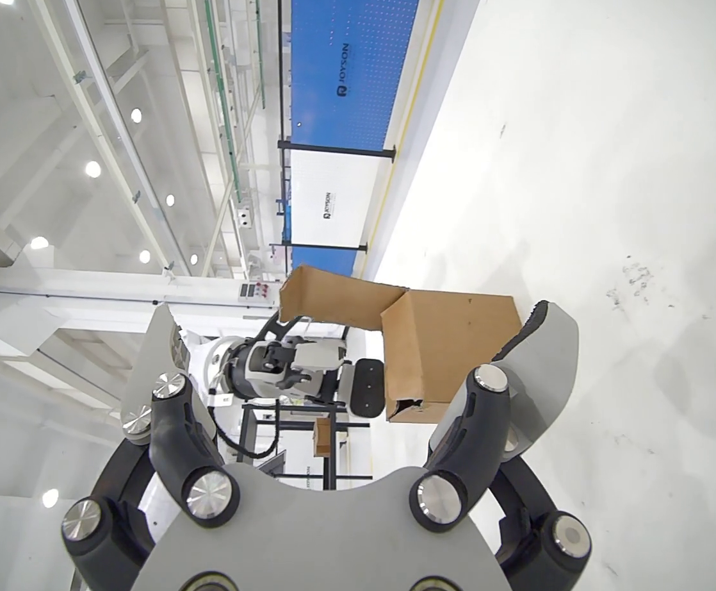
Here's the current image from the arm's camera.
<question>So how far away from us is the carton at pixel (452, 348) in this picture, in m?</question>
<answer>0.214 m</answer>
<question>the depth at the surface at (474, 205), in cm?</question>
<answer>30.5 cm</answer>
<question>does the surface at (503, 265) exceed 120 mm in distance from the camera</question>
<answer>Yes</answer>
